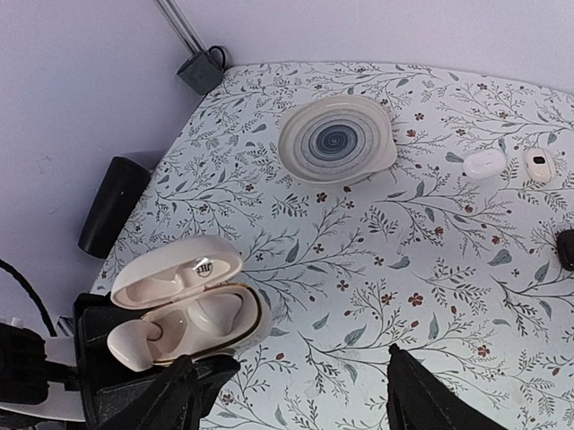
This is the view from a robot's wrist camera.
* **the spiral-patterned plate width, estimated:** 0.18 m.
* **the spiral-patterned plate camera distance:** 0.47 m.
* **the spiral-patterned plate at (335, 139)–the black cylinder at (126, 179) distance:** 0.42 m.
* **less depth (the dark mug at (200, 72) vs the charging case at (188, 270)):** The charging case.
